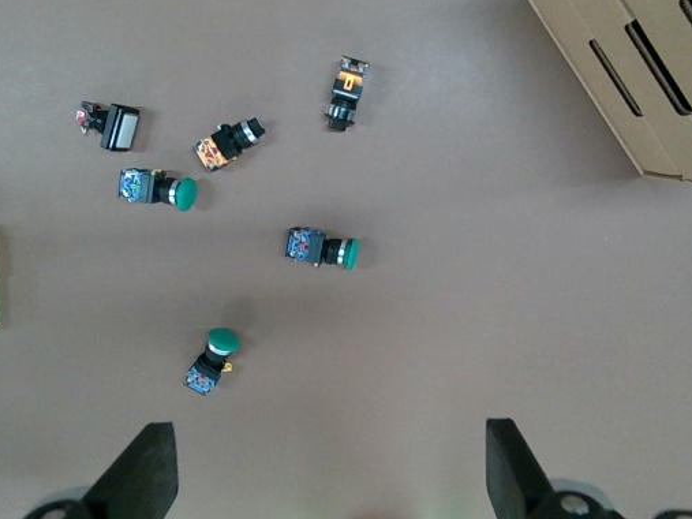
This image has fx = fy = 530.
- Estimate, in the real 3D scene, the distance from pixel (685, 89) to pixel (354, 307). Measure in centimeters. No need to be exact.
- That's roughly 40 centimeters.
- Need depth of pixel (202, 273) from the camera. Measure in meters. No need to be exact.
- Looks like 0.64 meters.
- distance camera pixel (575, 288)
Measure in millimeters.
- That's 613 millimeters.
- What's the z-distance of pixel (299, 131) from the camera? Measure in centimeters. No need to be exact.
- It's 59 centimeters away.
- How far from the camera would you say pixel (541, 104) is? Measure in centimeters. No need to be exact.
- Somewhere near 57 centimeters.
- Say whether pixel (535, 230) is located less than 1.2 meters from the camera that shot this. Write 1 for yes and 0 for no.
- 1
